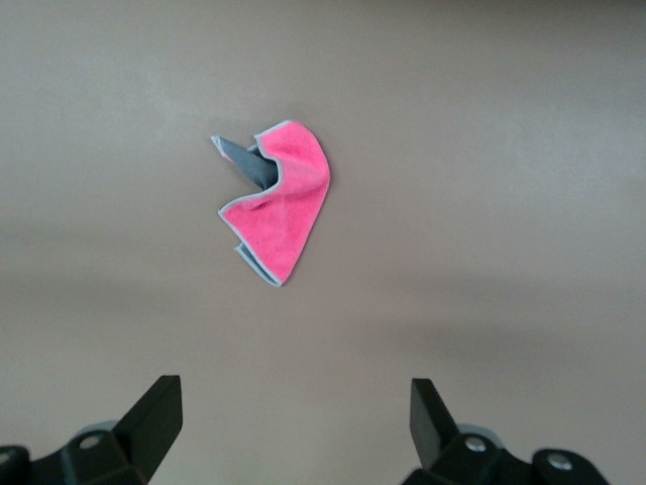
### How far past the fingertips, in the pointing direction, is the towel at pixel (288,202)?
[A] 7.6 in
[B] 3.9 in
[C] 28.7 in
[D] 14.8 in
[D] 14.8 in

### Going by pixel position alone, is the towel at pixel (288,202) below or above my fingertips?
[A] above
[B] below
[A] above

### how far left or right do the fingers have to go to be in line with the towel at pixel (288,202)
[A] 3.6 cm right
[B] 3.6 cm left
[B] 3.6 cm left

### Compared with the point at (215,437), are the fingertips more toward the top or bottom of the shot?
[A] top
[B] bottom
[A] top

